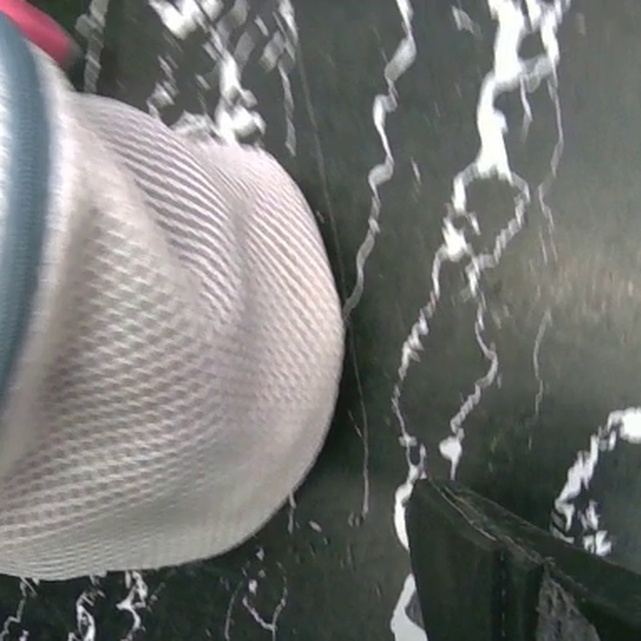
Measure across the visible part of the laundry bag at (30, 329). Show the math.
True size ≈ 13.1 cm
Edge pixels: (23, 574), (40, 50)
Size in pixels = √((40 − 23)² + (574 − 50)²) = 524 px
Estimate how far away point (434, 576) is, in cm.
13.1
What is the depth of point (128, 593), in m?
0.308
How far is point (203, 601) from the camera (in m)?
0.291
